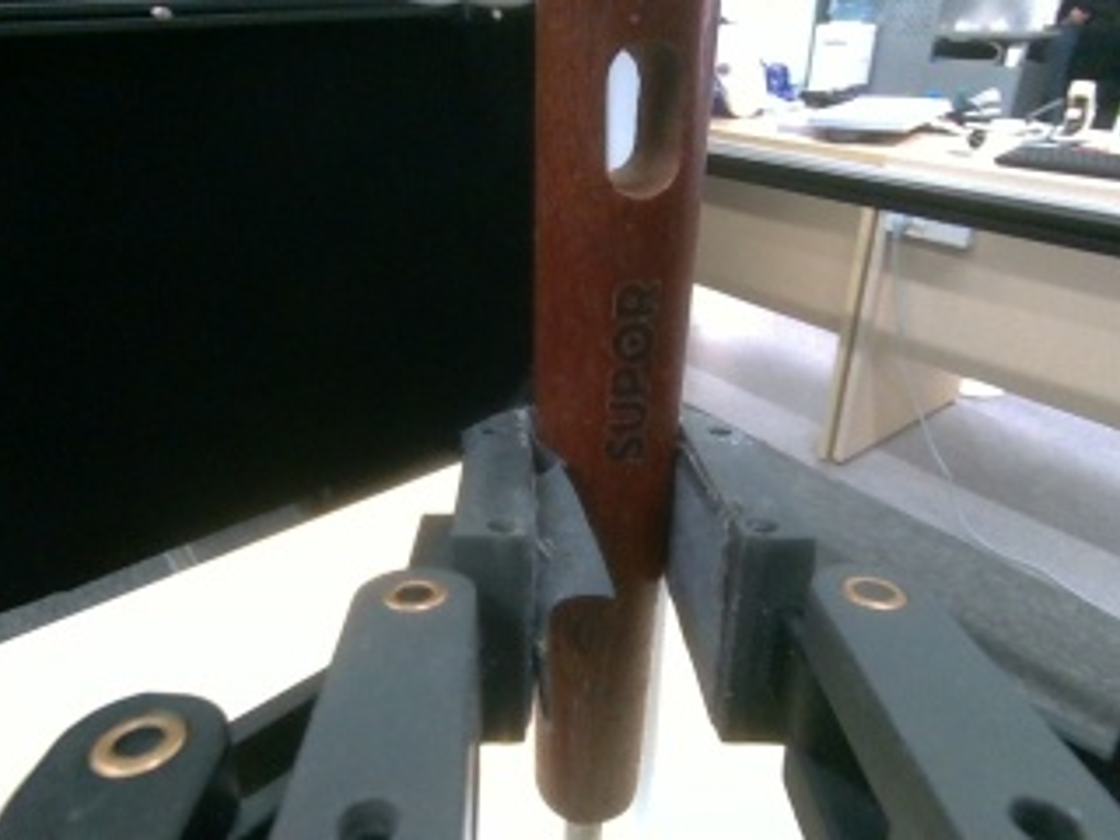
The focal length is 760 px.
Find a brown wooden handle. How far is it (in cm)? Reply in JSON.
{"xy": [614, 218], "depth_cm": 8.1}
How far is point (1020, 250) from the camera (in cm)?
149.5
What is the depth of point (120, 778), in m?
0.054
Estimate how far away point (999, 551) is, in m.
1.704
